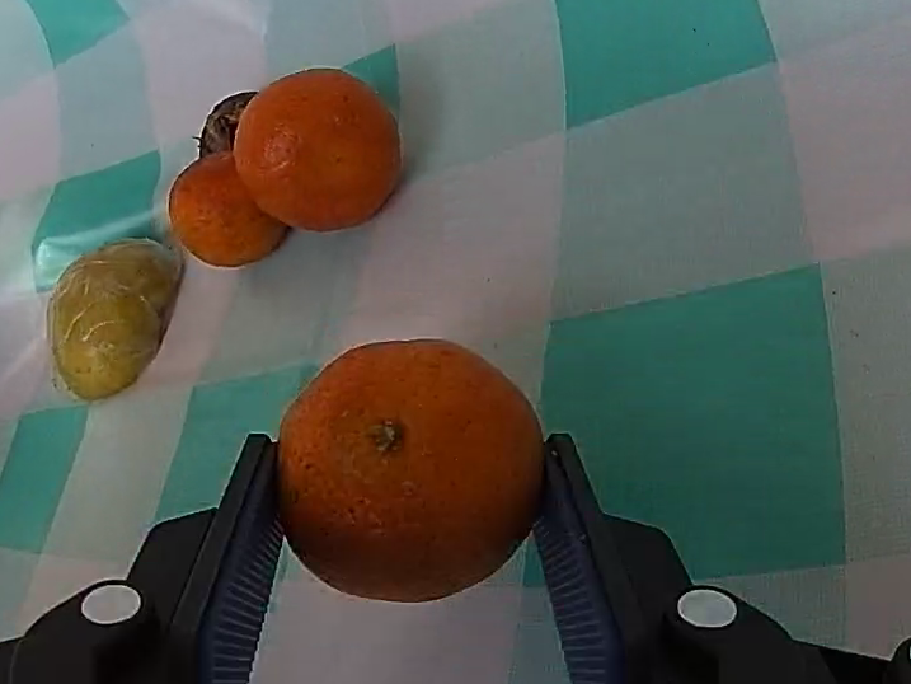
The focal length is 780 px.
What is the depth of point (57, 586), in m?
0.207
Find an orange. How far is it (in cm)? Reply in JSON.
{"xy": [412, 453], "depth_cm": 10.3}
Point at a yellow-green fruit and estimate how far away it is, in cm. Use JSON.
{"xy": [108, 309], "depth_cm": 24.4}
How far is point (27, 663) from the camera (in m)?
0.066
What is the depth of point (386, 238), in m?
0.209
